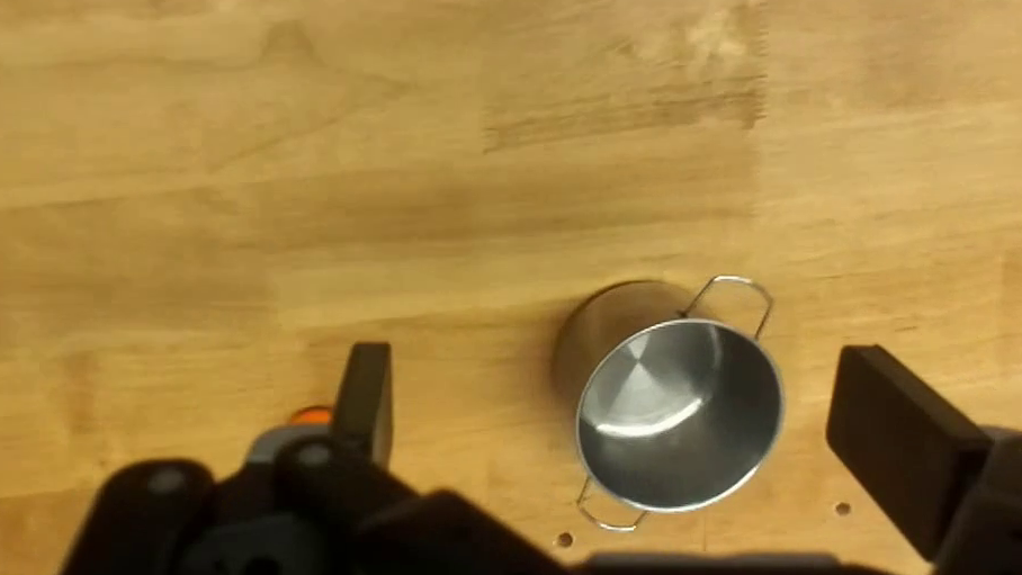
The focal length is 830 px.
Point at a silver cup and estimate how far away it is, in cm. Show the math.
Pixel: (665, 378)
Edges: (656, 281), (683, 511)
Apparent size = √((683 - 656)² + (511 - 281)²) = 232 px
True size ≈ 10.9 cm
Distance = focal length · true size / apparent size = 830 · 10.9 / 232 = 39.0 cm
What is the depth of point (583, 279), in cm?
41.2
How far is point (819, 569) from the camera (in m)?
0.10
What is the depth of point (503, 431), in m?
0.44
